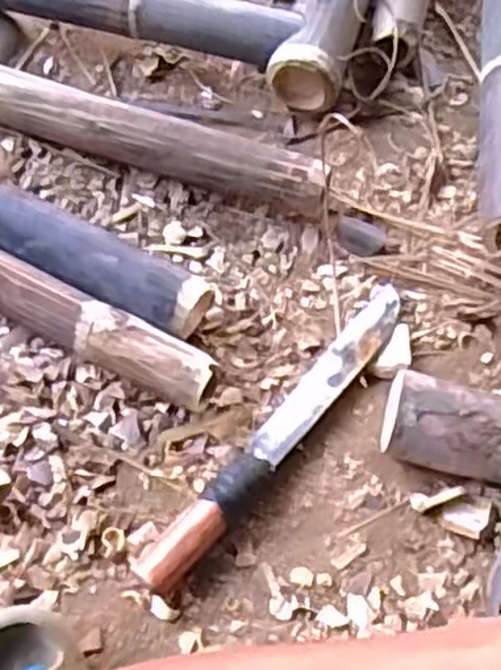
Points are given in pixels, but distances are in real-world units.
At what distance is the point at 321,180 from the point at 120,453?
30.6 cm

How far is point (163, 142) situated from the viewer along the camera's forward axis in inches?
30.81

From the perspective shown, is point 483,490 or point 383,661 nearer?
point 383,661

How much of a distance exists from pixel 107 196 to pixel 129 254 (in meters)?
0.131

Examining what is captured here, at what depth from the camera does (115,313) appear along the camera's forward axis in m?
0.705

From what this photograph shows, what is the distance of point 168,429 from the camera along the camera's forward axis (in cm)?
70.4

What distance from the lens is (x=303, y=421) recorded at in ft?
2.309

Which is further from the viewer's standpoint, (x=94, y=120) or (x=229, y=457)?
(x=94, y=120)

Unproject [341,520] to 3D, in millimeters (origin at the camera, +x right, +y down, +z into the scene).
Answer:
(76, 156, 677)

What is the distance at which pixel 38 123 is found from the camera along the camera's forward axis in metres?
0.811

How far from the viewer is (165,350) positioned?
2.230 ft

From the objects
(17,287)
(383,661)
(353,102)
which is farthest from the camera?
(353,102)

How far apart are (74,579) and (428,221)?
467 millimetres

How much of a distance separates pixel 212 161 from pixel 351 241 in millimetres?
154

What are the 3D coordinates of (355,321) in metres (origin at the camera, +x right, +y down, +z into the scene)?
(0.097, -0.012, 0.754)

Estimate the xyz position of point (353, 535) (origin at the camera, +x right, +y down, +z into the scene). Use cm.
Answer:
(8.5, 16.7, 67.2)

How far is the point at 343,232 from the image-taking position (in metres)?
0.786

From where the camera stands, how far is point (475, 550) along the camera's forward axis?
663 millimetres

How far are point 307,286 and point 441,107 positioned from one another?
10.26 inches

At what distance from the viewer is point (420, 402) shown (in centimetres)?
65.4

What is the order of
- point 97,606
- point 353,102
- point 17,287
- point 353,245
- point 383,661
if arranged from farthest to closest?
point 353,102 > point 353,245 > point 17,287 > point 97,606 > point 383,661

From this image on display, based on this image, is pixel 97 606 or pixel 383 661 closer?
pixel 383 661

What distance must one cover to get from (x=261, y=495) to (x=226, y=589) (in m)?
0.081
